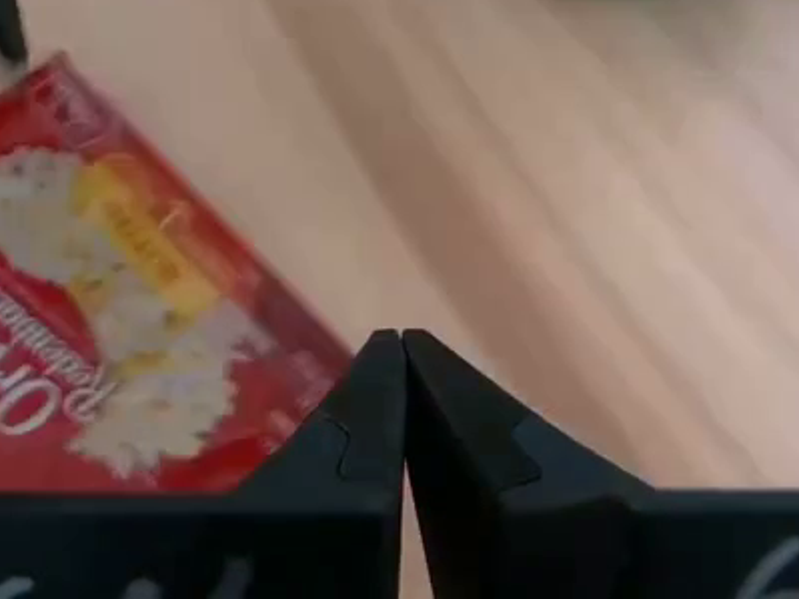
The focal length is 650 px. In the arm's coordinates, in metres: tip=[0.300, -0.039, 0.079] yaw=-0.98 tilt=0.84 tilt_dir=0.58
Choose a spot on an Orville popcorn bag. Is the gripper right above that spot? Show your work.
Orville popcorn bag: pixel (103, 359)
Spot straight below the gripper: (380, 448)
Gap right in the picture ≈ -0.085 m
Gap up in the picture ≈ 0.026 m
Picture right, in the arm's axes = (cos(yaw), sin(yaw)) = (cos(-0.98), sin(-0.98)) = (0.557, -0.830)
Picture up, in the arm's axes = (-sin(yaw), cos(yaw)) = (0.830, 0.557)
Move = gap right × picture right + gap up × picture up = -0.085 × (0.557, -0.830) + 0.026 × (0.830, 0.557) = (-0.026, 0.085) m
Target = tip + move = (0.300, -0.039) + (-0.026, 0.085) = (0.274, 0.046) m
Length of the move = √((-0.026)² + 0.085²) = 0.089 m
Lined up (within 0.02 m)? 0.089 ≥ 0.02, so no
